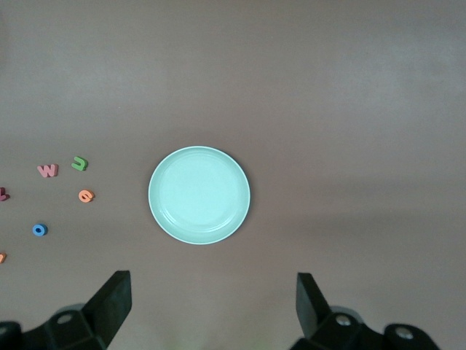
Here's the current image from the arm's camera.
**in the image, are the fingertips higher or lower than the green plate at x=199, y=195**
lower

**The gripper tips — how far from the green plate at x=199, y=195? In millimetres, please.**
about 411 mm

